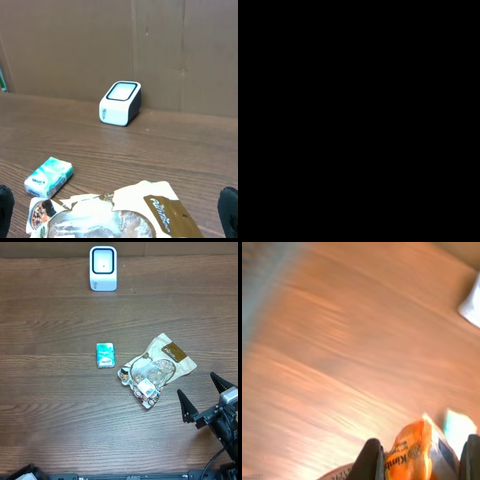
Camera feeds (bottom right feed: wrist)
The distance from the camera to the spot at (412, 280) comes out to 25 in.
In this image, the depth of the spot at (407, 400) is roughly 21 in.
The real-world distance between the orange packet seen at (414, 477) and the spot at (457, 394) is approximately 21 in.
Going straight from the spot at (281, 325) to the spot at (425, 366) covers 10 in.
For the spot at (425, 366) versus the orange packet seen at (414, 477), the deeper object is the spot at (425, 366).
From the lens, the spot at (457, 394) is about 23 in away.
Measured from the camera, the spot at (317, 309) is 22 in away.
